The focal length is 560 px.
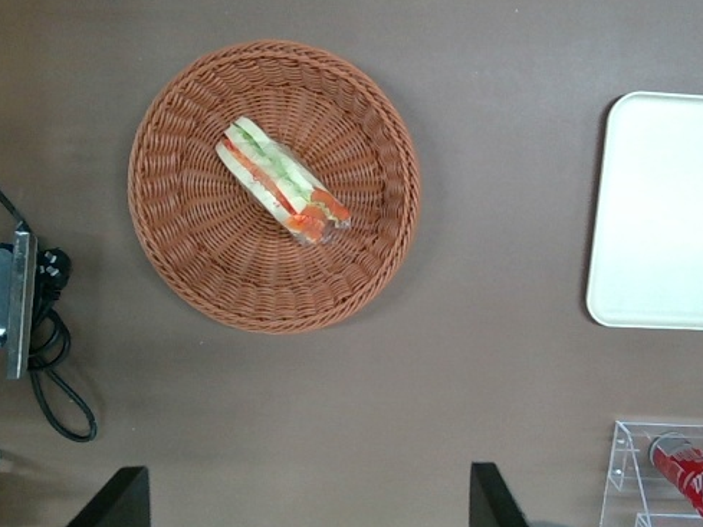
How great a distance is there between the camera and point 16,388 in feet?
2.212

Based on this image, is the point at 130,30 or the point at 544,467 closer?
the point at 130,30

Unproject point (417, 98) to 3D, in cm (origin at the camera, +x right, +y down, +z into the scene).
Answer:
(7.2, -17.8, 59.2)

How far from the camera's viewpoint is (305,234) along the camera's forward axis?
527mm

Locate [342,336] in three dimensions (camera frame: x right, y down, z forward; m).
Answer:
(-0.009, 0.084, 0.649)

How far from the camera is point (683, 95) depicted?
57.7 cm

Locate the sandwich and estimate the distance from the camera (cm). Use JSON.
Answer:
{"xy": [282, 181], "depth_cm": 50.4}

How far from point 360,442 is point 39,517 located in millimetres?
400

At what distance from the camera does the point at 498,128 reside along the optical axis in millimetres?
595

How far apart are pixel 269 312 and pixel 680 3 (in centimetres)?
55.0

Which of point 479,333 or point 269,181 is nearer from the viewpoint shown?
point 269,181

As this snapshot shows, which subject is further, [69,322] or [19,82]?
[69,322]

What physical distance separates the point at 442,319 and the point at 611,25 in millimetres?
370

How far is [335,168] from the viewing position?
593 mm

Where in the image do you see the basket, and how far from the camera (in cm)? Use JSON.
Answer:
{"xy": [186, 259], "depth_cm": 60.1}

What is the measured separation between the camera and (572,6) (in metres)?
0.568

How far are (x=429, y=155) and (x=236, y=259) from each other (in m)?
0.239

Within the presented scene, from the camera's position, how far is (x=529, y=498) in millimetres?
684

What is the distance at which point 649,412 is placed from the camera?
0.656 meters
